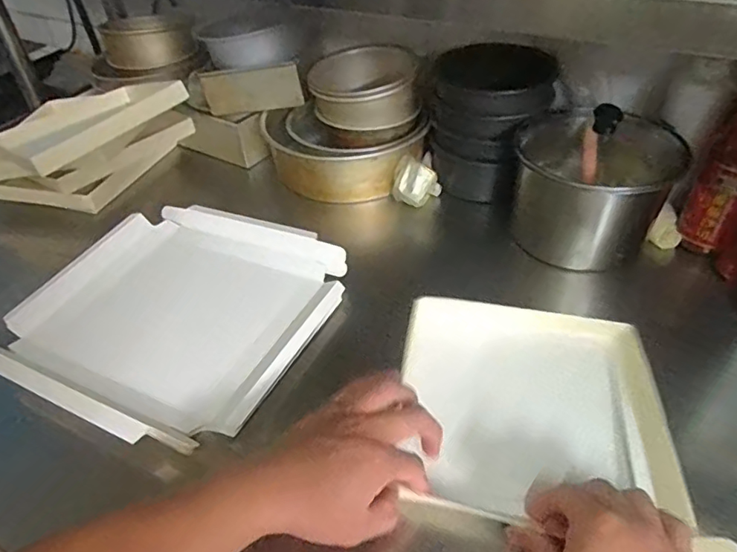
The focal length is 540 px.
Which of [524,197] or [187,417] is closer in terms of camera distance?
[187,417]

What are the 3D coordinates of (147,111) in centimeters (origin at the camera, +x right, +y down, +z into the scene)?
(-29.0, -21.5, 71.7)

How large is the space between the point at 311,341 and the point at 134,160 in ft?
1.37

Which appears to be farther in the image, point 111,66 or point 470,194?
point 111,66

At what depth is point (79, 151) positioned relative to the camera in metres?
0.69

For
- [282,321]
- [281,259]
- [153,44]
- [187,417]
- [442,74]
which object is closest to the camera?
[187,417]

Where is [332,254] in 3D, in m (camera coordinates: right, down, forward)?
(-0.043, -0.025, 0.652)

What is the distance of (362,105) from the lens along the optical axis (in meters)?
0.80

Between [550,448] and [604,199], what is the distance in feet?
1.00

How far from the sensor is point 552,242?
0.70 m

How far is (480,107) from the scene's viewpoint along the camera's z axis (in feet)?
2.54

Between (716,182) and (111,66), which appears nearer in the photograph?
(716,182)

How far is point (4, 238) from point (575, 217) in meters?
0.81

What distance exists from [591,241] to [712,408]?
238 mm

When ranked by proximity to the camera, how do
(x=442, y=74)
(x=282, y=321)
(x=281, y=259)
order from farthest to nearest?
(x=442, y=74) → (x=281, y=259) → (x=282, y=321)

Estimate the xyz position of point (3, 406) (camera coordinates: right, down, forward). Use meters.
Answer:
(-0.842, 0.303, 1.219)

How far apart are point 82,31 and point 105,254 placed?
702mm

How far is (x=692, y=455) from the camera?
0.64 meters

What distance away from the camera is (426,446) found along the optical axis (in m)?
0.45

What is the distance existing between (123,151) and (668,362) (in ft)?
2.56

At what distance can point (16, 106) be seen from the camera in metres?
1.00

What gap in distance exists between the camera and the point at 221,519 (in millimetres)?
374

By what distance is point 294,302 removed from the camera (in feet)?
2.06
